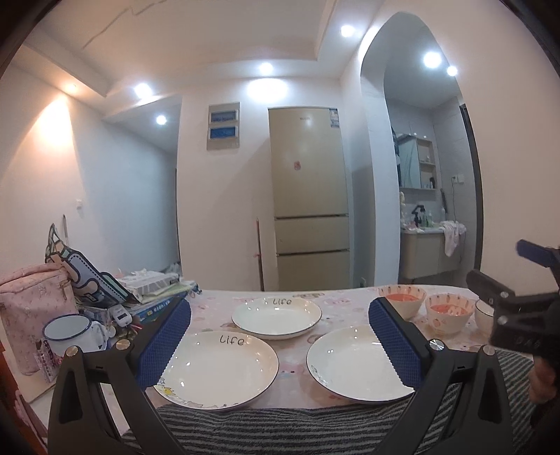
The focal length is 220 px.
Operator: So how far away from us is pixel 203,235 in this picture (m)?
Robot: approximately 1.912 metres
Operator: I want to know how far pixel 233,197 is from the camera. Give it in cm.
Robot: approximately 189.5 centimetres
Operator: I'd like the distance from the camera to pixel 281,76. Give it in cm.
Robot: approximately 180.4 centimetres
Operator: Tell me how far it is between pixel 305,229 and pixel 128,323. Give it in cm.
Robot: approximately 122.1 centimetres
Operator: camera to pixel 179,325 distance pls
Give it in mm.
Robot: approximately 91 millimetres
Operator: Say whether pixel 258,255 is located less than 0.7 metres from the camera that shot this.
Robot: no
